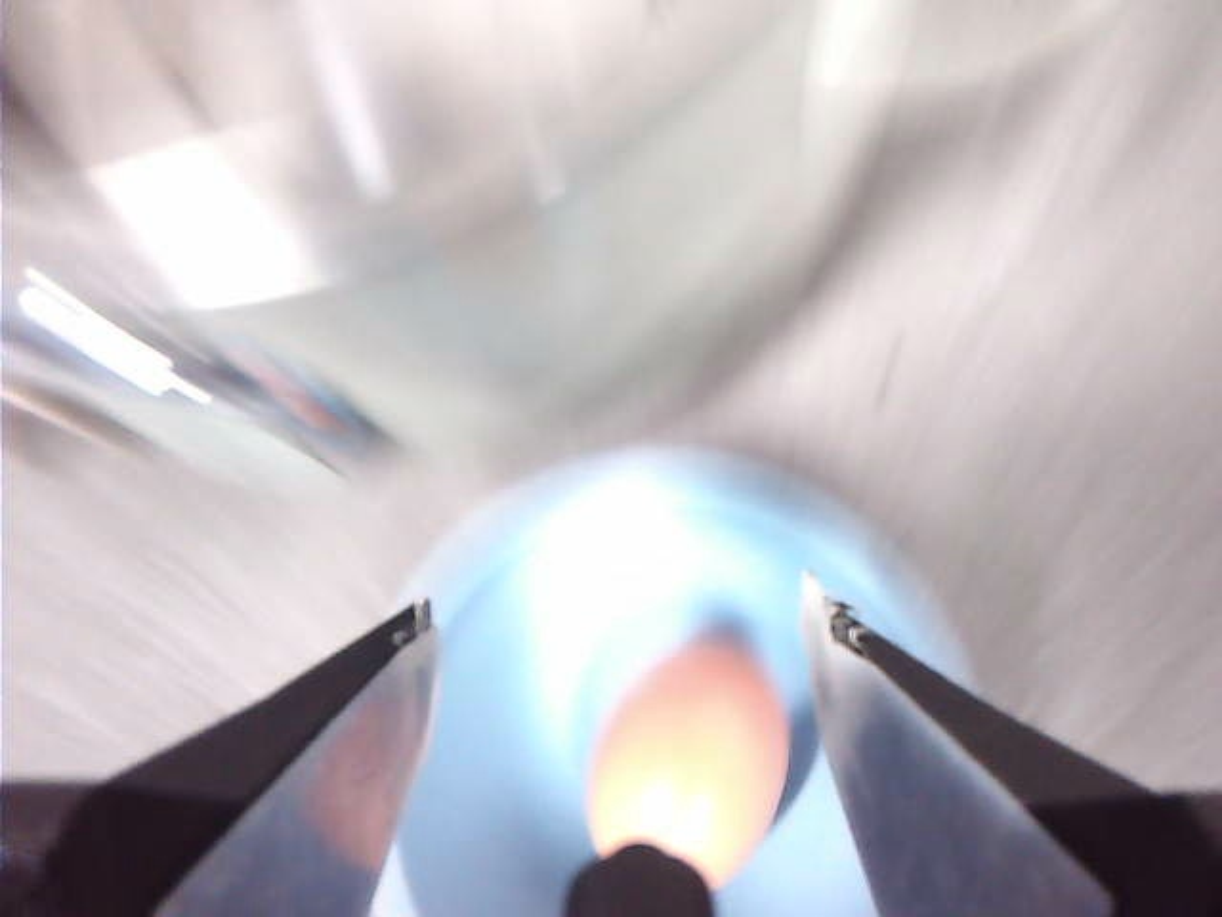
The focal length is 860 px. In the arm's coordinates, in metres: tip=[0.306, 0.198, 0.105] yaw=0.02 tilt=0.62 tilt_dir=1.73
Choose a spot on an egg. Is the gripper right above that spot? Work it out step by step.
Egg: at (688, 755)
Spot straight below the gripper: (648, 635)
Gap right in the picture ≈ 0.009 m
Gap up in the picture ≈ -0.024 m
Picture right, in the arm's axes = (cos(yaw), sin(yaw)) = (cos(0.02), sin(0.02)) = (1.000, 0.020)
Picture up, in the arm's axes = (-sin(yaw), cos(yaw)) = (-0.020, 1.000)
Move = gap right × picture right + gap up × picture up = 0.009 × (1.000, 0.020) + (-0.024) × (-0.020, 1.000) = (0.009, -0.024) m
New position = tip + move = (0.306, 0.198) + (0.009, -0.024) = (0.315, 0.174) m
Distance to move = √(0.009² + (-0.024)²) = 0.026 m
Lined up (within 0.02 m)? 0.026 ≥ 0.02, so no
